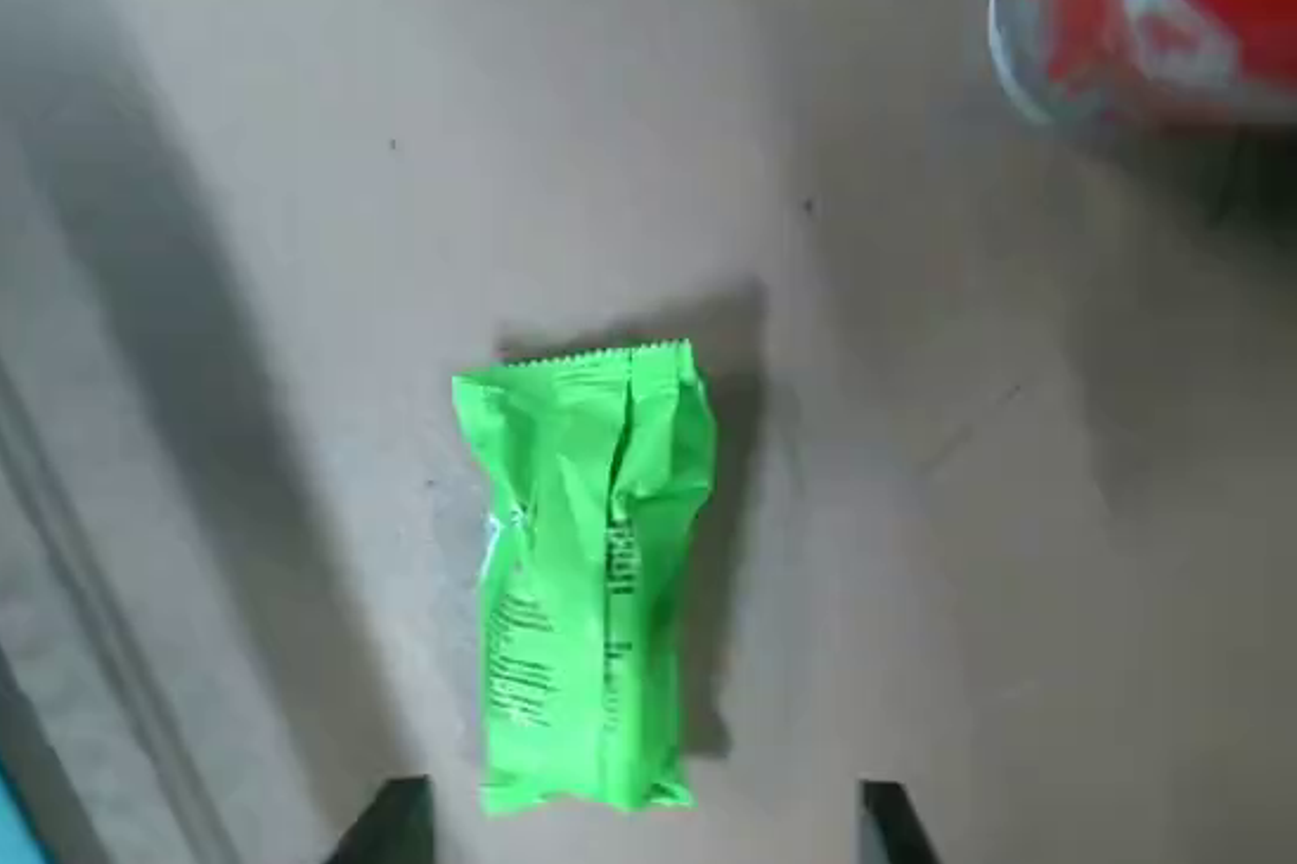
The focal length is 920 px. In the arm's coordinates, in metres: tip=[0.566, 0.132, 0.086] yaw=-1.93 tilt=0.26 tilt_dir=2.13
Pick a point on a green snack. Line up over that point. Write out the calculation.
Green snack: at (585, 574)
Spot straight below the gripper: (718, 599)
Offset right in the picture ≈ -0.024 m
Offset up in the picture ≈ 0.021 m
Picture right, in the arm's axes = (cos(yaw), sin(yaw)) = (cos(-1.93), sin(-1.93)) = (-0.352, -0.936)
Picture up, in the arm's axes = (-sin(yaw), cos(yaw)) = (0.936, -0.352)
Move = offset right · picture right + offset up · picture up = -0.024 · (-0.352, -0.936) + 0.021 · (0.936, -0.352) = (0.028, 0.015) m
New position = tip + move = (0.566, 0.132) + (0.028, 0.015) = (0.594, 0.147) m
Length of the move = √(0.028² + 0.015²) = 0.032 m
Lined up before moving (within 0.02 m)? 0.032 ≥ 0.02, so no
